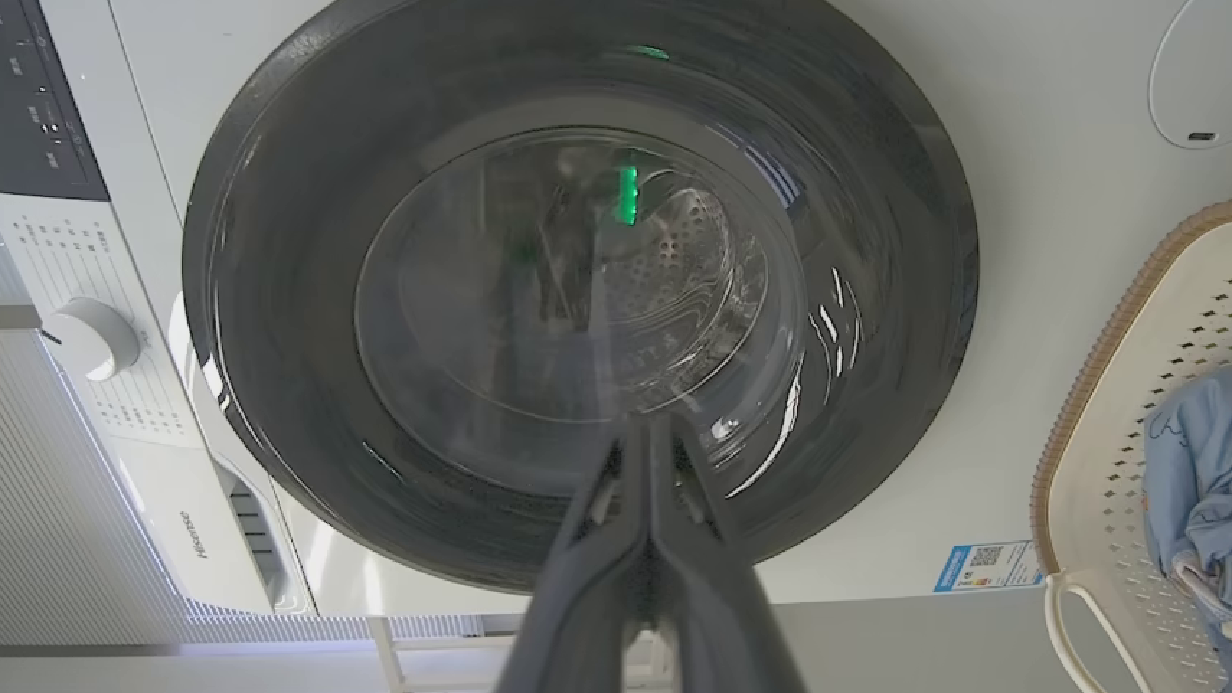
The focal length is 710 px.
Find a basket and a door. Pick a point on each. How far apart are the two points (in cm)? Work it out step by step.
Basket: at (1147, 379), depth ~ 40.6 cm
Door: at (309, 234), depth ~ 37.2 cm
Gap across the image ~ 47.9 cm
Depth gap = 40.6 - 37.2 = 3.4 cm
Straight-line distance = sqrt(gap across the image**2 + depth gap**2) = sqrt(47.9**2 + 3.4**2) = 48.0 cm
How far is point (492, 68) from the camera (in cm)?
31.9
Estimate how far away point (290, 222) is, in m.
0.363
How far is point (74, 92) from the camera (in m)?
0.357
